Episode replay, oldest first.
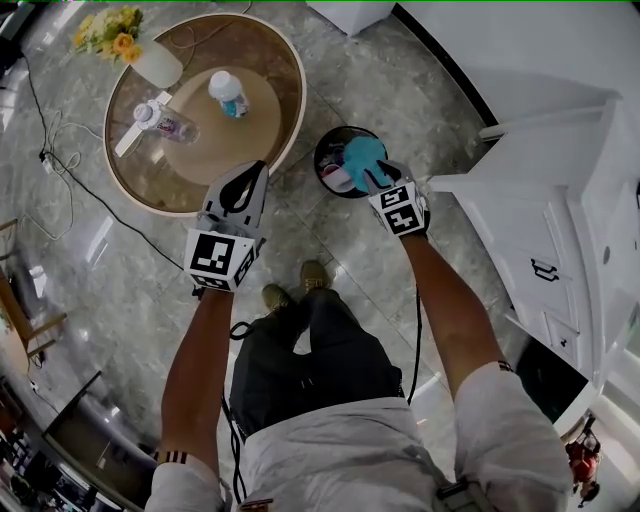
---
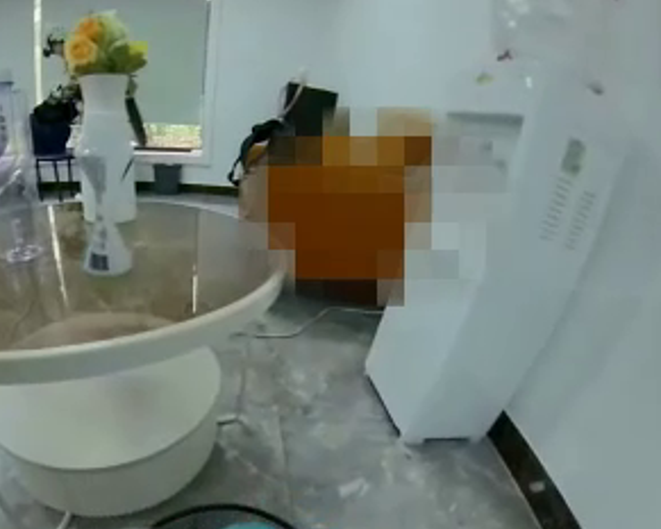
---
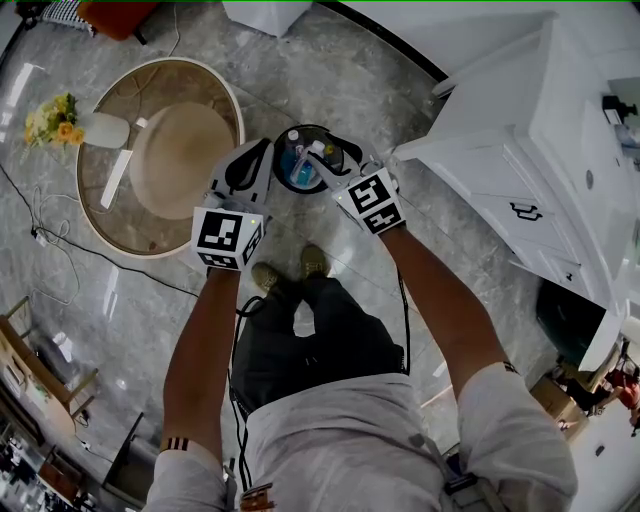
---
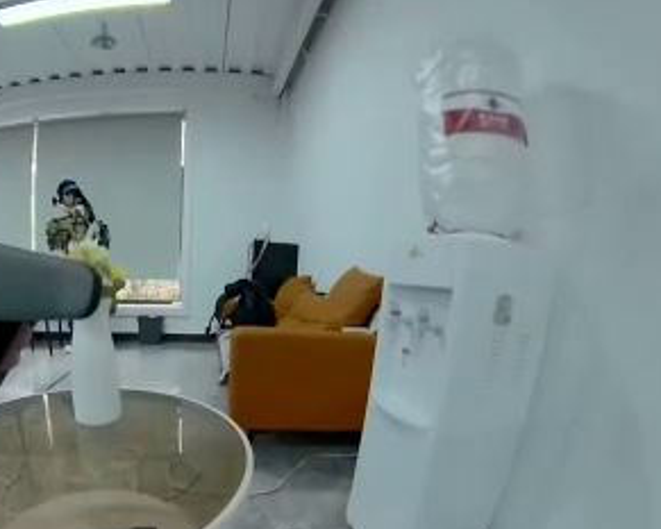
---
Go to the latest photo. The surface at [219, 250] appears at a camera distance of 369.2 centimeters.
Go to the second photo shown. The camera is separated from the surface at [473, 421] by 85.5 centimeters.
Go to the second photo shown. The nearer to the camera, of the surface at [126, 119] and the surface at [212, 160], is the surface at [126, 119].
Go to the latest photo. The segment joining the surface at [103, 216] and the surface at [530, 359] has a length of 399.5 centimeters.
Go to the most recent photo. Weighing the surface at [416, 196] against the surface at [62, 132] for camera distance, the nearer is the surface at [416, 196].
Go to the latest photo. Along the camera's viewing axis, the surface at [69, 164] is 322.0 centimeters out.
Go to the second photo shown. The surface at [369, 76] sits 223.8 centimeters from the camera.
